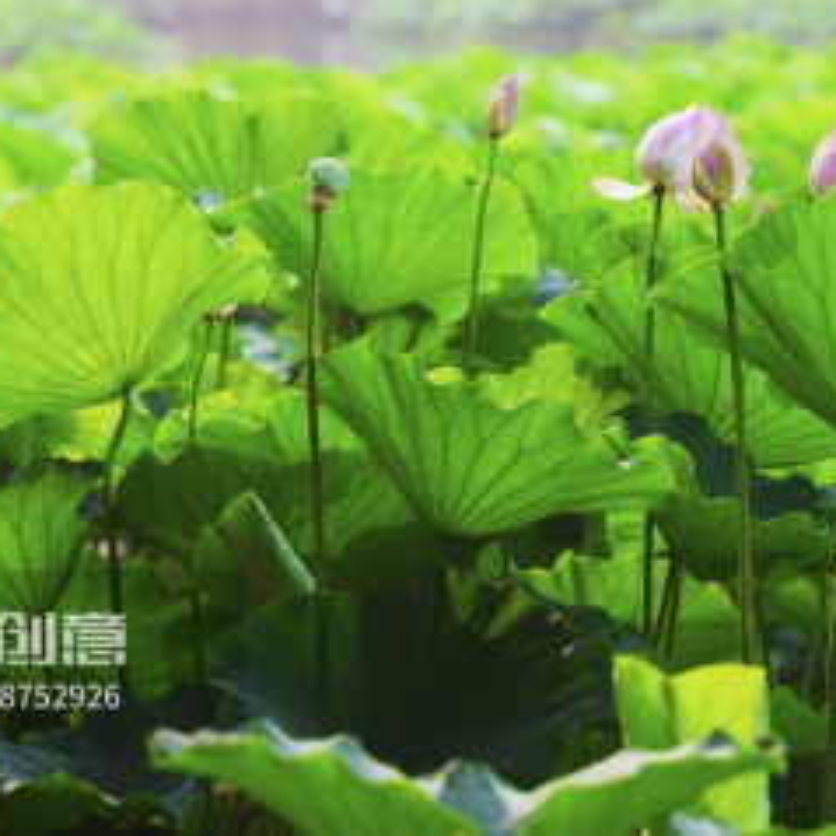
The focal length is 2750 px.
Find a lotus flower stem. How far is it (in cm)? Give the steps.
Pixel: (739, 456)
Edges: (718, 204), (746, 666)
Apparent span = √((746 - 718)² + (666 - 204)²) = 463 px
True span ≈ 49.1 cm
Distance from the camera = focal length × true span / apparent span = 2750 × 49.1 / 463 = 291.6 cm
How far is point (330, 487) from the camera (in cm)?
306.3
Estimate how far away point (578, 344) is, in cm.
343.9
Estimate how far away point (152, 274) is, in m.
3.09
